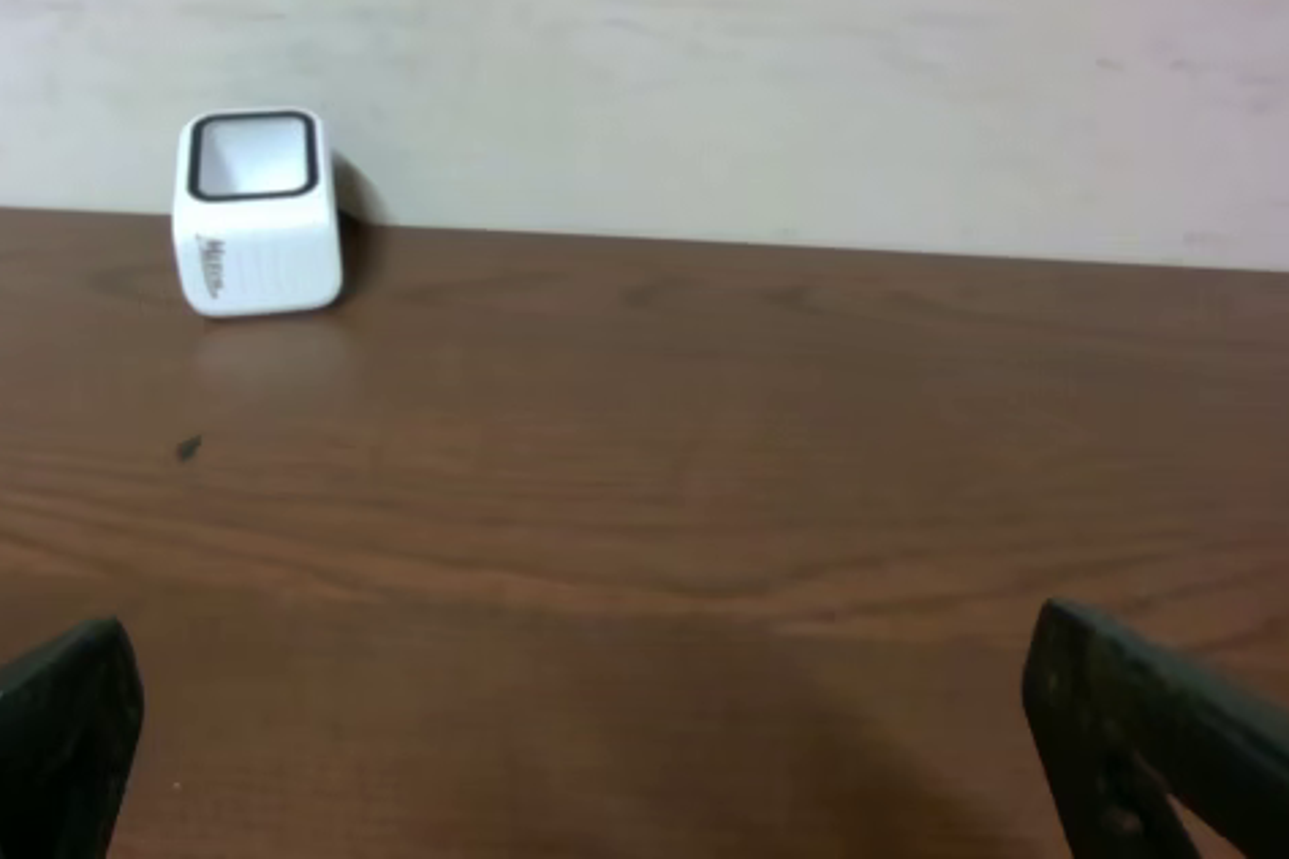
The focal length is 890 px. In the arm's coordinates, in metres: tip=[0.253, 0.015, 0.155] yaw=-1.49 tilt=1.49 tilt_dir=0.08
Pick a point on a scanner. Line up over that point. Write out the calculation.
Scanner: at (262, 210)
Spot straight below the gripper: below the picture
Gap right in the picture ≈ -0.162 m
Gap up in the picture ≈ 0.380 m
Picture right, in the arm's axes = (cos(yaw), sin(yaw)) = (cos(-1.49), sin(-1.49)) = (0.081, -0.997)
Picture up, in the arm's axes = (-sin(yaw), cos(yaw)) = (0.997, 0.081)
Move = gap right * picture right + gap up * picture up = -0.162 * (0.081, -0.997) + 0.380 * (0.997, 0.081) = (0.366, 0.192) m
Goal = tip + move = (0.253, 0.015) + (0.366, 0.192) = (0.619, 0.207) m
Length of the move = sqrt(0.366^2 + 0.192^2) = 0.413 m
Lined up before the move (within 0.02 m)? 0.413 >= 0.02, so no
